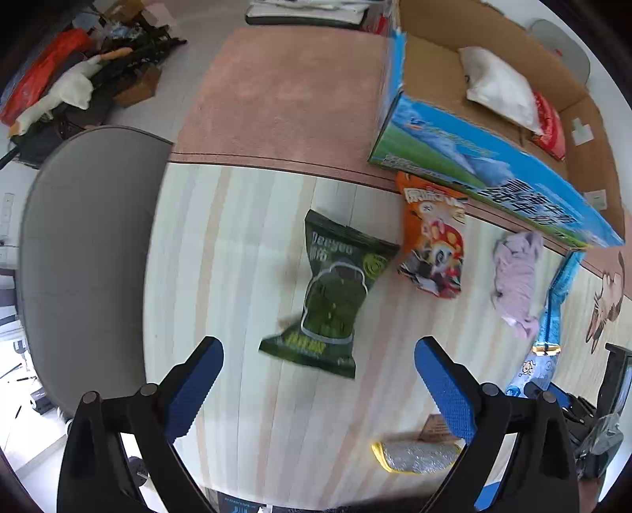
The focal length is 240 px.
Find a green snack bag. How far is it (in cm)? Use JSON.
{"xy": [347, 261], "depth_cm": 18.3}
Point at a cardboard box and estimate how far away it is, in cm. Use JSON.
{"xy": [431, 132], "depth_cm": 11.7}
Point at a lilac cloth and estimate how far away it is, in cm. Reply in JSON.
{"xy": [516, 253], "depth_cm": 20.4}
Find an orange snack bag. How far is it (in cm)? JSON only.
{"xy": [433, 253], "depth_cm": 18.5}
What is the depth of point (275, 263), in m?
0.209
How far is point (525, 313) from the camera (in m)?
0.206
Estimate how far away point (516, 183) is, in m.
0.132
